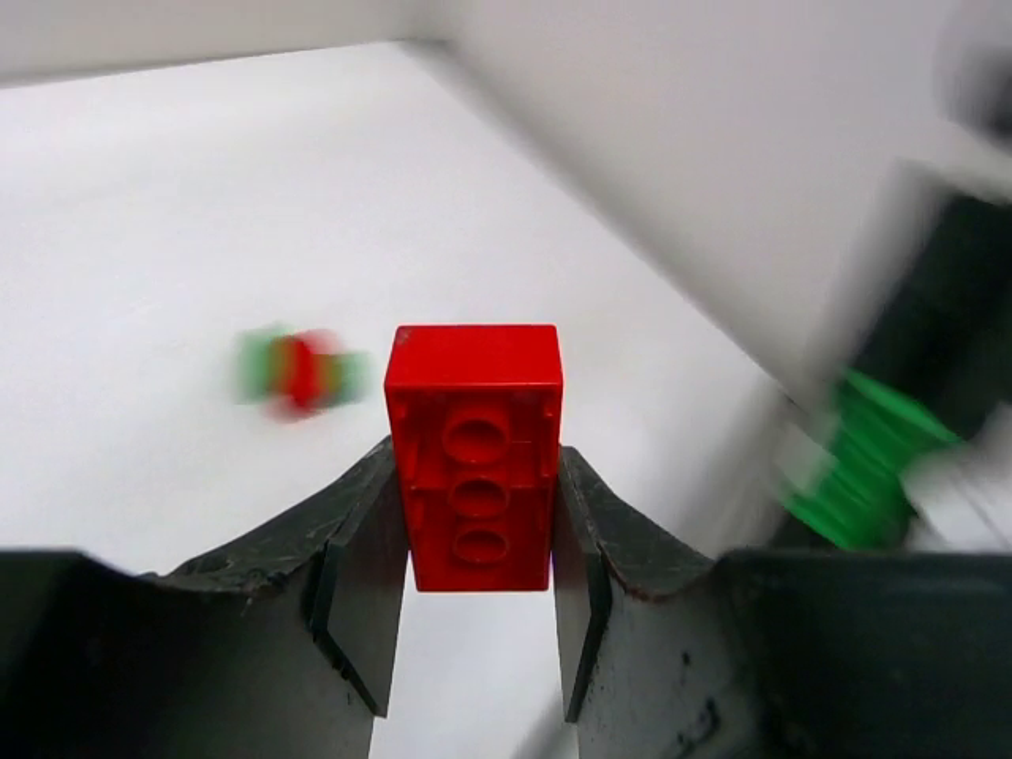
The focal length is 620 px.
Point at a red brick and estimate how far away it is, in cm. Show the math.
Position in the image: (475, 475)
Endpoints: (396, 458), (558, 458)
Apparent size = 558 − 396 = 162 px
True size ≈ 3.1 cm
Depth = focal length × true size / apparent size = 620 × 3.1 / 162 = 11.9 cm
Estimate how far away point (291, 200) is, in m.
0.59
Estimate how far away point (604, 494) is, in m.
0.11
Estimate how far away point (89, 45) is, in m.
0.57
